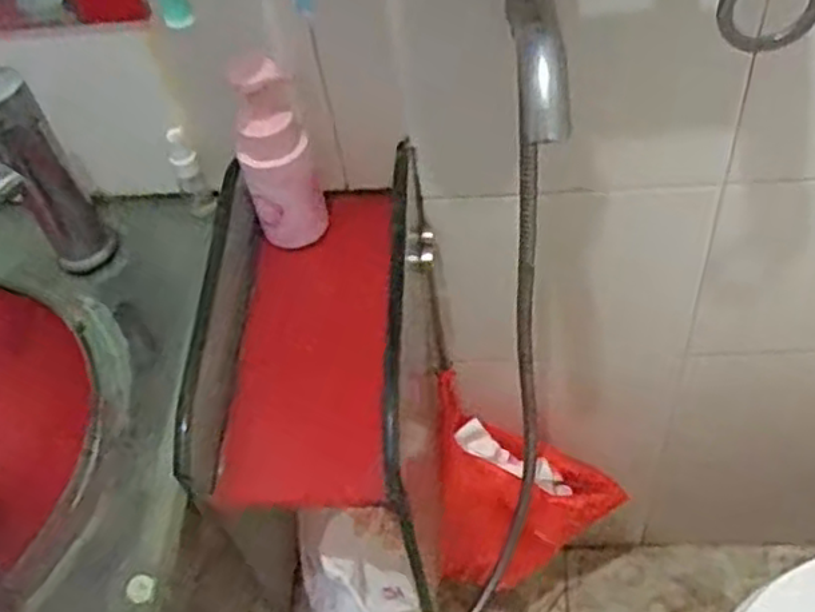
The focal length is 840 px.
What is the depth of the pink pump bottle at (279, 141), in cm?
67.4
